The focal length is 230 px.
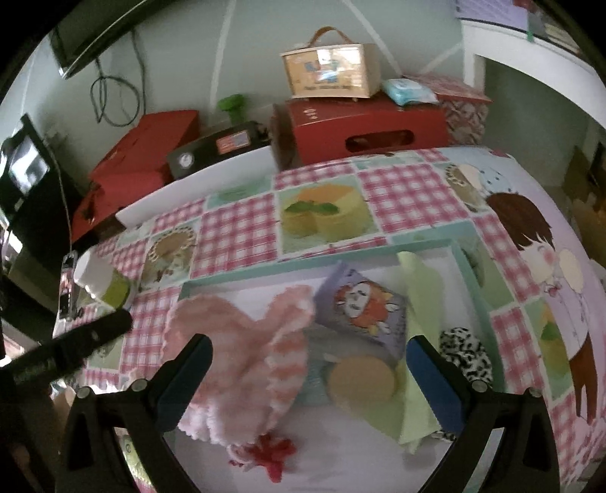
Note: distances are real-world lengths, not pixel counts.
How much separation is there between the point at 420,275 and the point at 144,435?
20.4 cm

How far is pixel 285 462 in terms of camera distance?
0.140 meters

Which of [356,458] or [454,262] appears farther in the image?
[454,262]

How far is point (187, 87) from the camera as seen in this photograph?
1.435 feet

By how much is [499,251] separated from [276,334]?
257 millimetres

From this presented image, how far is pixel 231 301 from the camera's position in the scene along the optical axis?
0.785ft

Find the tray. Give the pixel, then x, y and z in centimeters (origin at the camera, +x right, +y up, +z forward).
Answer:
[466,276], at (14.5, -0.9, 17.7)

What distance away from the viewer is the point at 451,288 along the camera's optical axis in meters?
0.192

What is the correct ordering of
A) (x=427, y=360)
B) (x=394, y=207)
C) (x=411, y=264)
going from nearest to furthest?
(x=427, y=360) → (x=411, y=264) → (x=394, y=207)

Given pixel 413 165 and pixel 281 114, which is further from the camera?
pixel 281 114

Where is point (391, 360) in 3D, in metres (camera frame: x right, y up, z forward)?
(0.066, -0.073, 0.164)

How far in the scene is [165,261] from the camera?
307mm

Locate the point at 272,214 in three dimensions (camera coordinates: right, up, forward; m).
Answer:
(-0.047, 0.071, 0.303)

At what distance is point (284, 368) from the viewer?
143 mm

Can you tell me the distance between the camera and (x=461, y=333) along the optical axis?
5.76 inches

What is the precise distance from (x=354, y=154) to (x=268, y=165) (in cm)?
16.4

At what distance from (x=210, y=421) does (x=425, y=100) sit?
0.597m

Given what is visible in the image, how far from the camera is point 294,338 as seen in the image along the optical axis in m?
0.146
